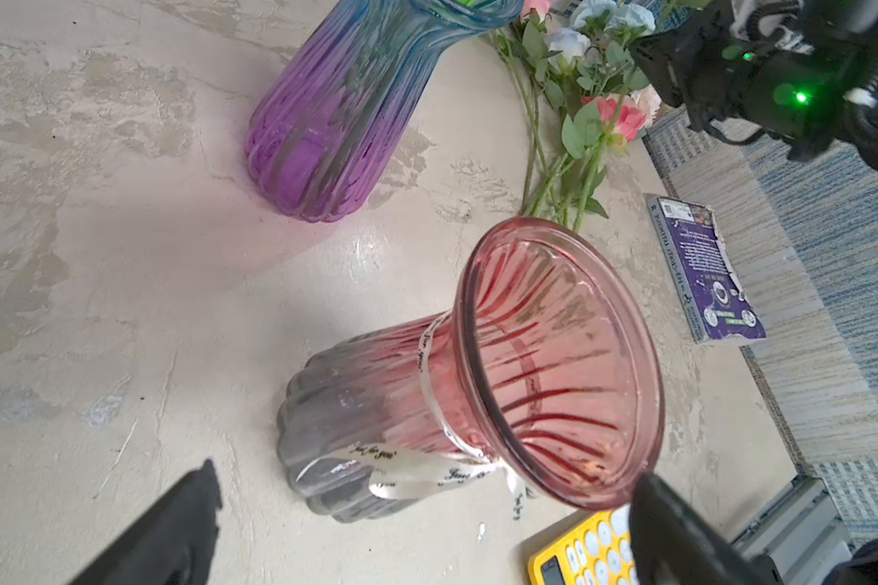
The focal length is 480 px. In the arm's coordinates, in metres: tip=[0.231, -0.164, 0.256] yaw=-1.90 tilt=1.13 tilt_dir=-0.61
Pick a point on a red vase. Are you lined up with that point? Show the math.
Red vase: pixel (554, 360)
Going straight down, the gripper lands at: (193, 550)
Offset right in the image ≈ 0.109 m
Offset up in the image ≈ 0.065 m
Image right, in the arm's axes = (cos(yaw), sin(yaw)) = (cos(-1.90), sin(-1.90)) = (-0.323, -0.946)
Image up, in the arm's axes = (-sin(yaw), cos(yaw)) = (0.946, -0.323)
Move = offset right × image right + offset up × image up = 0.109 × (-0.323, -0.946) + 0.065 × (0.946, -0.323) = (0.026, -0.124) m
Goal = tip + move = (0.231, -0.164) + (0.026, -0.124) = (0.257, -0.288) m
Distance to move = √(0.026² + (-0.124)²) = 0.127 m
Lined up (within 0.02 m)? 0.127 ≥ 0.02, so no
